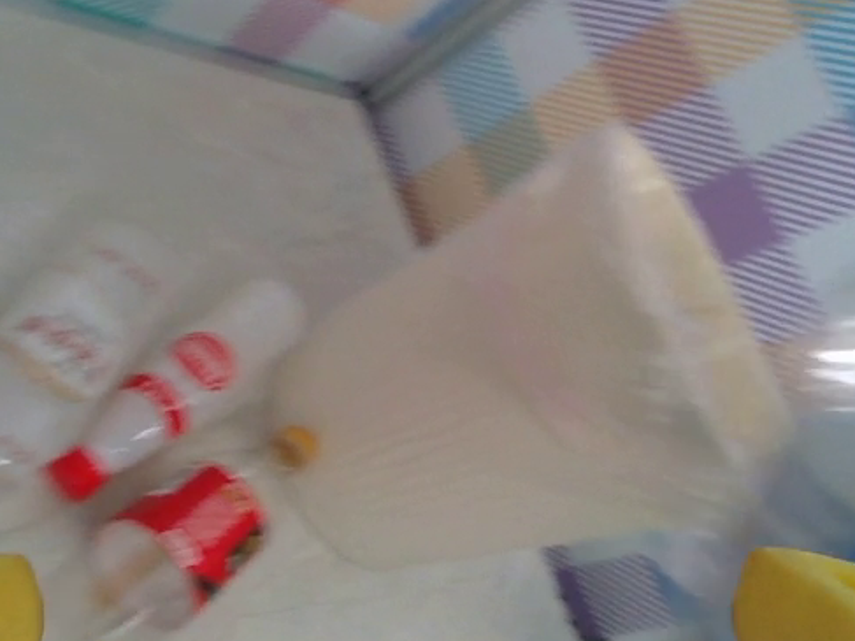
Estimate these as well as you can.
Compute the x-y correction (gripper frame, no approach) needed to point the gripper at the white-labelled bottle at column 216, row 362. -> left: 103 millimeters; down: 138 millimeters
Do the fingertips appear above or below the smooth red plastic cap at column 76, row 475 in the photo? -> below
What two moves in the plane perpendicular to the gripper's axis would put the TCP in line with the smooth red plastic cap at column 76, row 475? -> left: 164 millimeters; down: 161 millimeters
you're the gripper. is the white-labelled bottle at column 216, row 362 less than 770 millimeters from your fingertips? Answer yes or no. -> yes
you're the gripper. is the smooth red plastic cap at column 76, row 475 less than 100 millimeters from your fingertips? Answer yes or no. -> no
